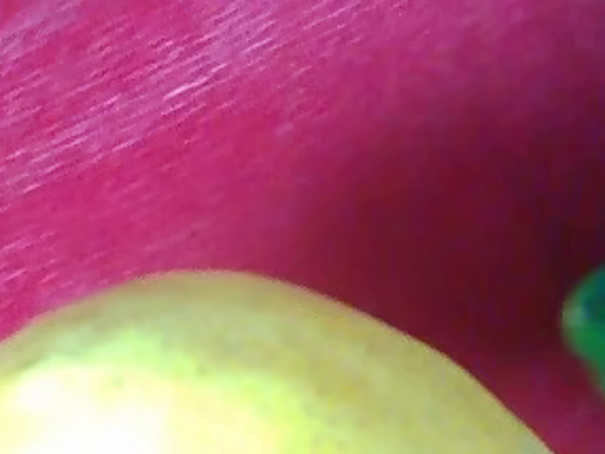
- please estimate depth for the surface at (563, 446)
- 29.0 centimeters.
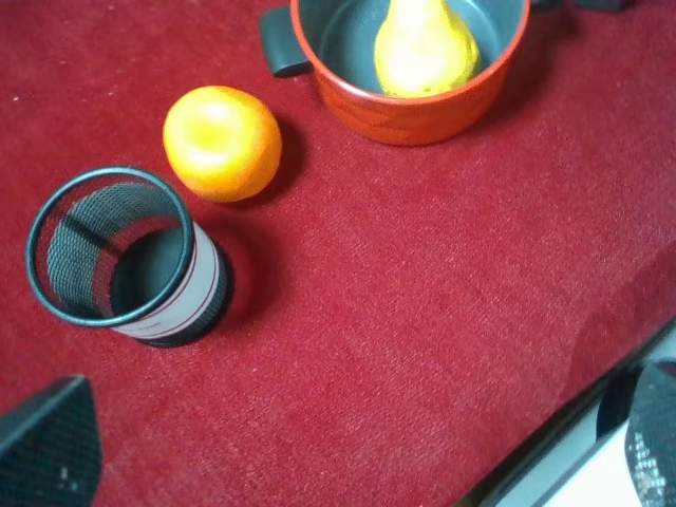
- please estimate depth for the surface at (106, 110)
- 47.5 centimeters.
